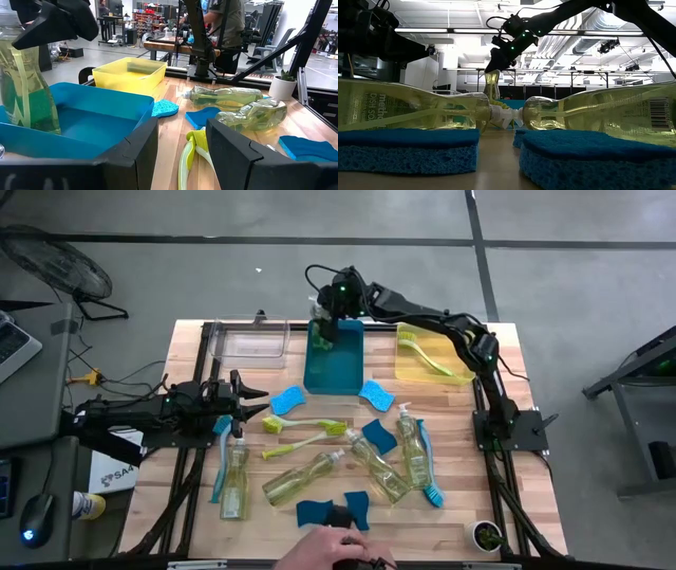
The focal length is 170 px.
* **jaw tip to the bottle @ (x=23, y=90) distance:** 0.313 metres
